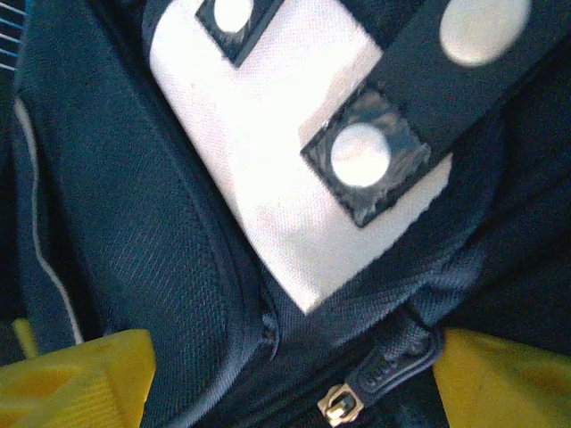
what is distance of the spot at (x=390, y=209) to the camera 8 cm
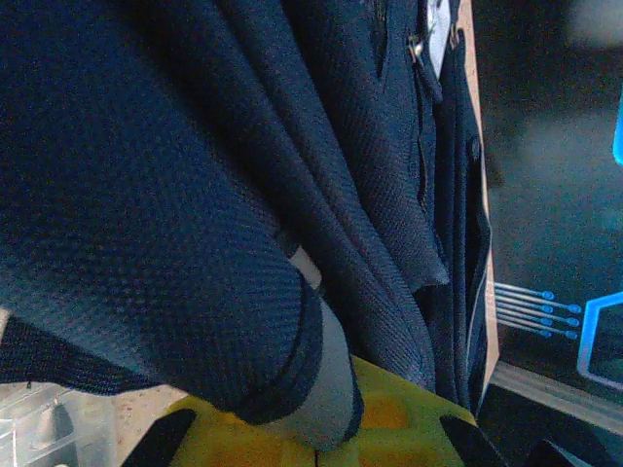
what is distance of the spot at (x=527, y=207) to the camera 54 cm
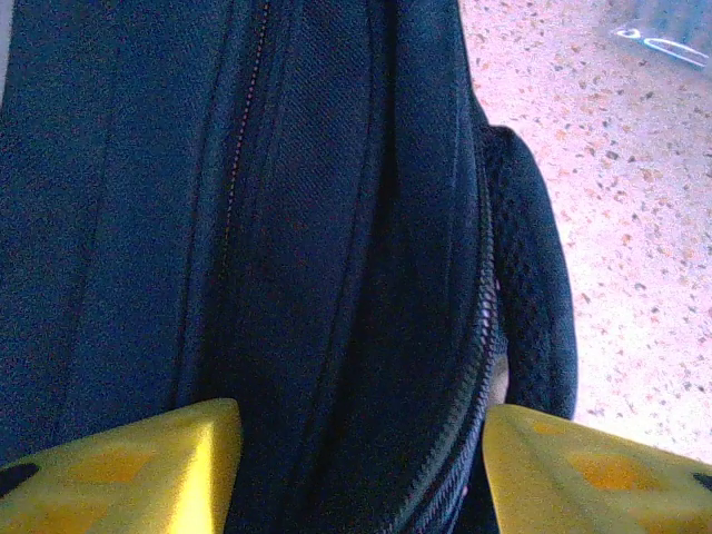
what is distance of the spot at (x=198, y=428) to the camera 8 cm
